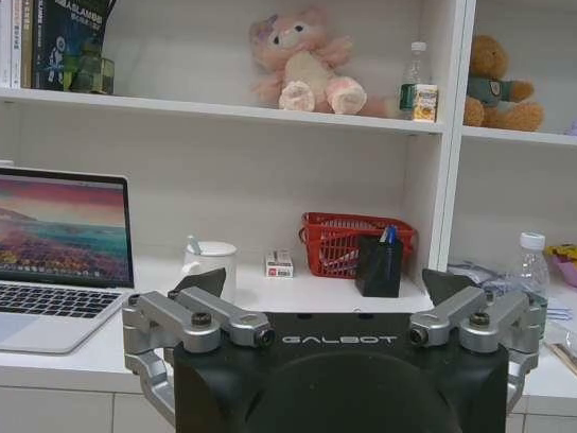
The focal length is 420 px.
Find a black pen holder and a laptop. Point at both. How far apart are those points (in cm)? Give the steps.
Black pen holder: at (379, 265), depth ≈ 80.2 cm
Laptop: at (51, 260), depth ≈ 69.3 cm
Offset across the image ≈ 57.0 cm
Depth offset = 80.2 − 69.3 = 10.9 cm
Total distance = √(offset across the image² + depth offset²) = √(57.0² + 10.9²) = 58.0 cm
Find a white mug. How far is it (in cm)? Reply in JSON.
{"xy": [205, 257], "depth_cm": 66.6}
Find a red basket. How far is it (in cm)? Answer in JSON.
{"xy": [329, 236], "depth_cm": 87.9}
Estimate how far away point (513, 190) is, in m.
1.08
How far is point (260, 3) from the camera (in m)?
1.00
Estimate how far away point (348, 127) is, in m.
0.88
